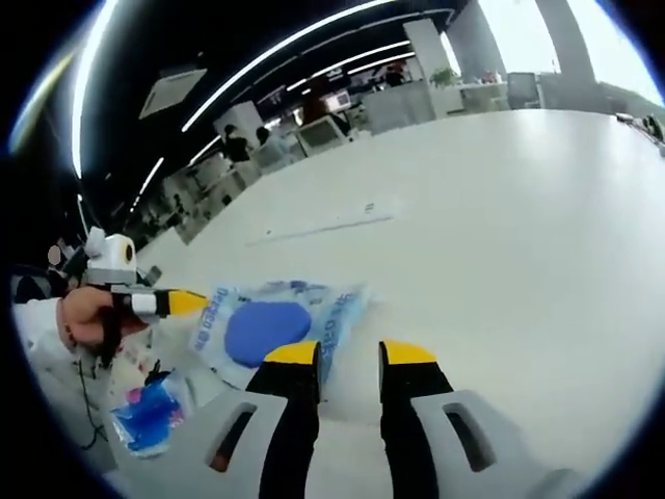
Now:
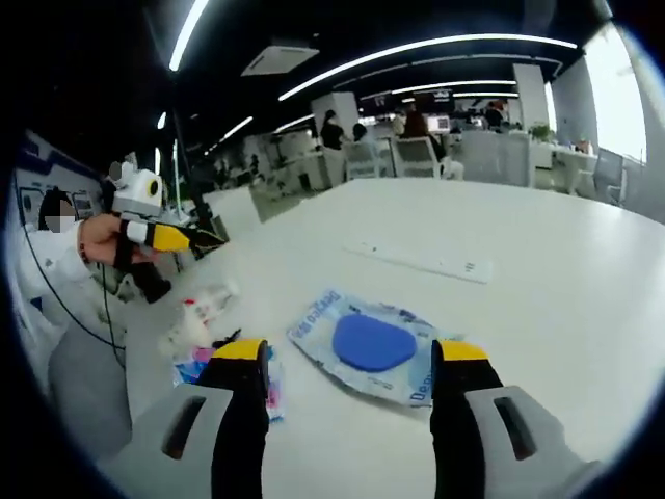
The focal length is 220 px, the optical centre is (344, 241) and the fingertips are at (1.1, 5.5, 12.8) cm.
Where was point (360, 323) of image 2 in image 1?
[250, 313]
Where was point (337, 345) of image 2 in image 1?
[229, 345]
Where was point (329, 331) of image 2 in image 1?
[222, 332]
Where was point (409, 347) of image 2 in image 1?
[302, 321]
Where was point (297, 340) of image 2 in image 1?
[199, 352]
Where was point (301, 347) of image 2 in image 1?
[202, 359]
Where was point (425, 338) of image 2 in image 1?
[318, 305]
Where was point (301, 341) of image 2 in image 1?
[202, 352]
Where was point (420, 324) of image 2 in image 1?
[312, 290]
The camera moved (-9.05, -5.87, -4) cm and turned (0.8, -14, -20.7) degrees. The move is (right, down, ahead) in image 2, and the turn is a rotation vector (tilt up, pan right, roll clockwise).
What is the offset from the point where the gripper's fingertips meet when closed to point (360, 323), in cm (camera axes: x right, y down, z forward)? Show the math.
Same point in image 1: (250, 313)
Lens distortion: too large to triangulate
Depth by eye ≈ 27.2 cm
Right of the camera ≈ 2.0 cm
Down from the camera ≈ 10.7 cm
From the fingertips = (right, down, depth) - fingertips = (2.0, 10.7, 27.2) - (1.1, 5.5, 12.8) = (0.9, 5.2, 14.4) cm
Is that point where the fingertips would close? no
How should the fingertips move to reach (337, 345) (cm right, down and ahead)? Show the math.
Same point in image 1: (229, 345)
Lens distortion: too large to triangulate
Depth by eye ≈ 24.7 cm
Right of the camera ≈ -0.9 cm
Down from the camera ≈ 12.7 cm
From the fingertips = (right, down, depth) - fingertips = (-0.9, 12.7, 24.7) - (1.1, 5.5, 12.8) = (-2.0, 7.2, 11.9) cm
Is that point where the fingertips would close? no
